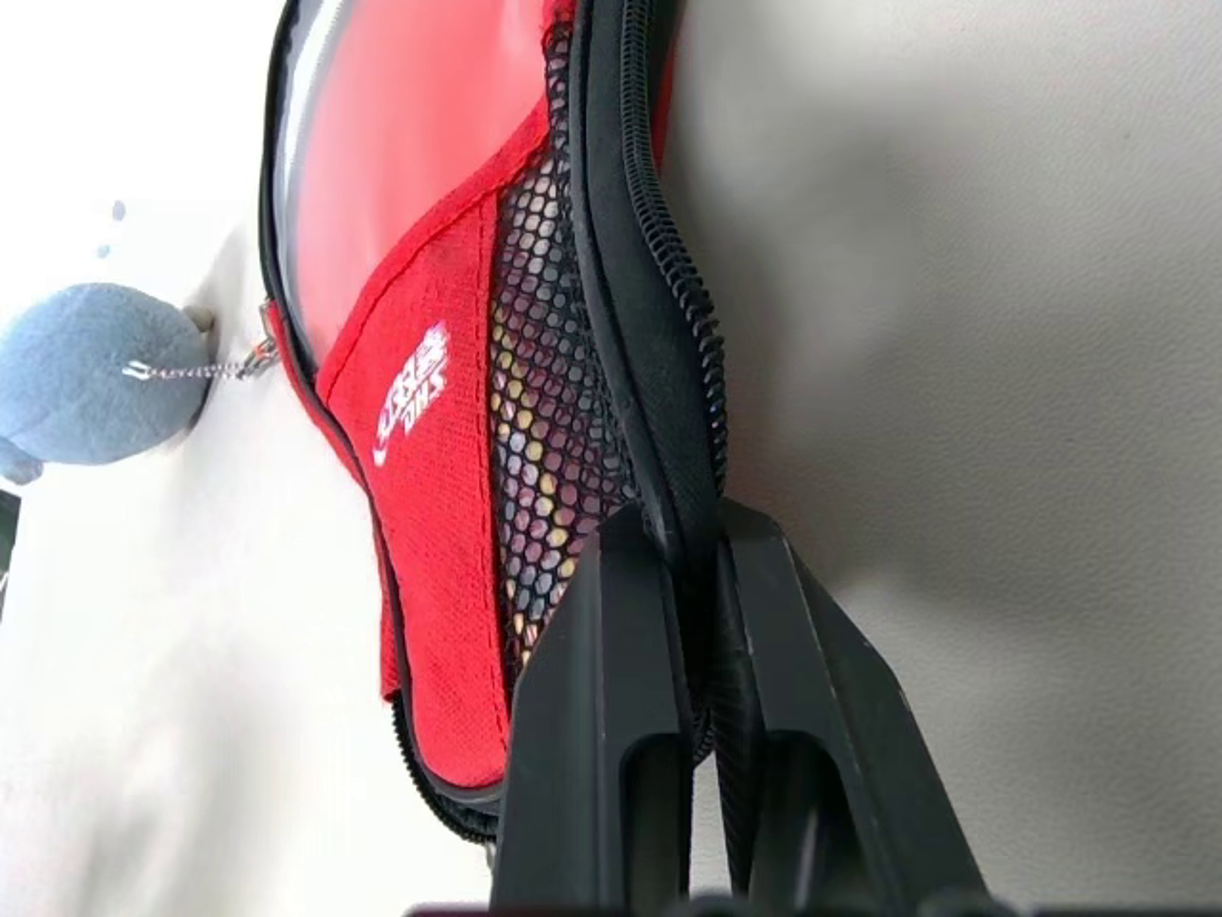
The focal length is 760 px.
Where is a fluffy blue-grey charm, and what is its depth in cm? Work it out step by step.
Pixel: (73, 409)
Edges: (104, 285), (104, 463)
Apparent size = 463 - 285 = 178 px
True size ≈ 7.8 cm
Depth = focal length · true size / apparent size = 760 · 7.8 / 178 = 33.3 cm
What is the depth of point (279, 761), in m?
0.229
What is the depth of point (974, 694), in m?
0.097
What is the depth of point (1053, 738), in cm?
9.0
